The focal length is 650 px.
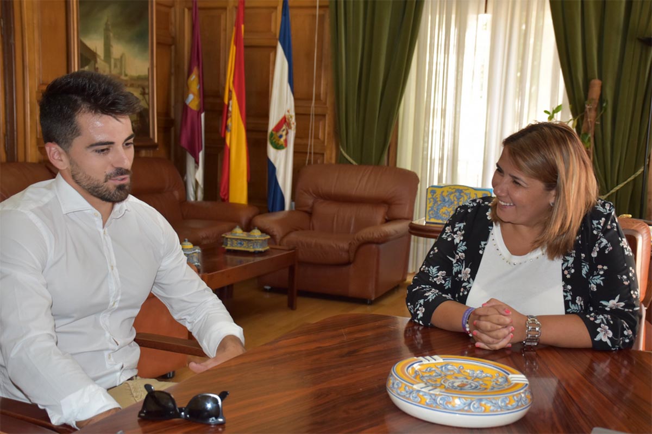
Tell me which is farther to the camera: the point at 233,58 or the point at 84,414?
the point at 233,58

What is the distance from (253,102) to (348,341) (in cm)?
520

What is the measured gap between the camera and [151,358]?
126 inches

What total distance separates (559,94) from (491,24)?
2.77 ft

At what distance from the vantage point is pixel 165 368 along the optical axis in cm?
330

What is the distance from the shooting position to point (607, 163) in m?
5.23

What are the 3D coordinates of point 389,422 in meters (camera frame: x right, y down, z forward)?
(0.11, 0.35, 1.12)

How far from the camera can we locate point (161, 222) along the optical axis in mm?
1965

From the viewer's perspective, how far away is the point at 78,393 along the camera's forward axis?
139 centimetres

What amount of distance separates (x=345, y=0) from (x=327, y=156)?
1.45 metres

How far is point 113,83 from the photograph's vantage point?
5.76ft

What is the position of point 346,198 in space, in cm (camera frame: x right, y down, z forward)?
(18, -16, 564)

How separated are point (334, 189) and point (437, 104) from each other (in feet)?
4.04

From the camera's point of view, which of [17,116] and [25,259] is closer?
[25,259]

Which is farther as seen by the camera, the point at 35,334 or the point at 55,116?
the point at 55,116

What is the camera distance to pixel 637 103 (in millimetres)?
5145

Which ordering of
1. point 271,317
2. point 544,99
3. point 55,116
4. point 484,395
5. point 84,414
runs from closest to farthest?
point 484,395 → point 84,414 → point 55,116 → point 271,317 → point 544,99

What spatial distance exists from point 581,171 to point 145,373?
2.25m

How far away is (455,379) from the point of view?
1.23m

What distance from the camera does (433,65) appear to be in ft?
19.2

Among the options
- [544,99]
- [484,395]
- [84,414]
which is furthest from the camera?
[544,99]

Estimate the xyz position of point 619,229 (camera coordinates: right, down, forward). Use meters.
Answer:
(0.84, 0.04, 1.87)

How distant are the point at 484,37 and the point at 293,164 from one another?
6.89 ft
